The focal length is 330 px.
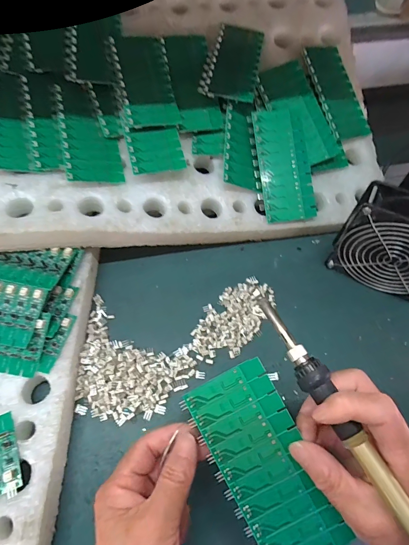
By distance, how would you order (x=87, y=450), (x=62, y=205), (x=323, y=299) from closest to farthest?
1. (x=87, y=450)
2. (x=62, y=205)
3. (x=323, y=299)

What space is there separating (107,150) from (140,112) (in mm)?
59

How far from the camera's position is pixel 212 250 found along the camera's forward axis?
0.429 metres

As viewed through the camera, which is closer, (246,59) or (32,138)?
(32,138)

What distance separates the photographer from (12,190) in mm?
353

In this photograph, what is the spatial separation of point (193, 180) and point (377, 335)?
28.5cm

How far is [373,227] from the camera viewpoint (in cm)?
33.6

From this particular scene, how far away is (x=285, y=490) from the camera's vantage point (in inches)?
9.21

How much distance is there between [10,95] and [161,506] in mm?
442

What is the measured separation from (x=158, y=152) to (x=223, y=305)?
0.642 feet

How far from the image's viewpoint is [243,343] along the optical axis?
1.217ft

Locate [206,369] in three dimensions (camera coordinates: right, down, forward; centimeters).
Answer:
(0.2, 10.5, 35.8)

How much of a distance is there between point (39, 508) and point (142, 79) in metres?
0.453

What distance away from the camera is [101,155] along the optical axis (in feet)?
1.259

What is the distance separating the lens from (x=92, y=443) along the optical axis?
12.68 inches

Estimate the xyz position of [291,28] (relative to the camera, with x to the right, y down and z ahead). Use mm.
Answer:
(122, -343, 466)

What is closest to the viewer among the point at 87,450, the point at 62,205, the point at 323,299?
the point at 87,450

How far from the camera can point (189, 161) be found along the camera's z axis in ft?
1.370

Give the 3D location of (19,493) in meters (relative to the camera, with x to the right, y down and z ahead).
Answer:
(-0.152, 0.182, 0.273)

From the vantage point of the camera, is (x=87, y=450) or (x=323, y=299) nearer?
(x=87, y=450)

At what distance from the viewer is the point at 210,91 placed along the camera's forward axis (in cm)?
40.4

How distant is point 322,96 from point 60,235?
374mm

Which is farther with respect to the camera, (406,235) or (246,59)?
(246,59)
